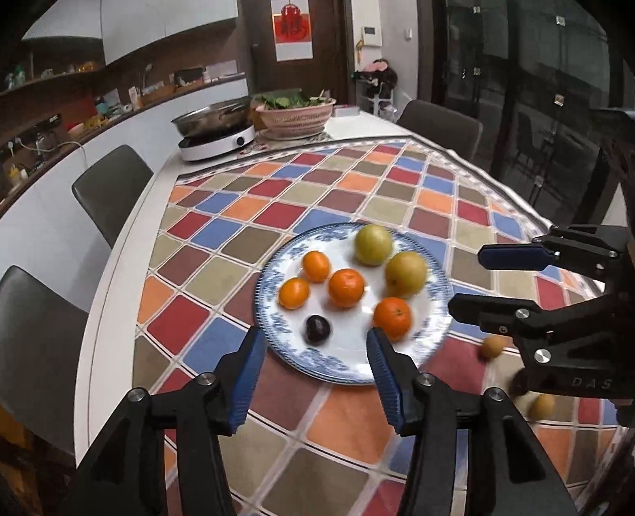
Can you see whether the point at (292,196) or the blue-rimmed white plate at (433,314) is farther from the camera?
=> the point at (292,196)
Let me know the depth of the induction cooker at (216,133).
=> 61.3 cm
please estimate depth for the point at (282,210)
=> 40.4 cm
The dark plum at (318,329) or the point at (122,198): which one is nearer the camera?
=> the dark plum at (318,329)
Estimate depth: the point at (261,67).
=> 167.4 cm
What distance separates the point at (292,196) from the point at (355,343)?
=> 29.4 cm
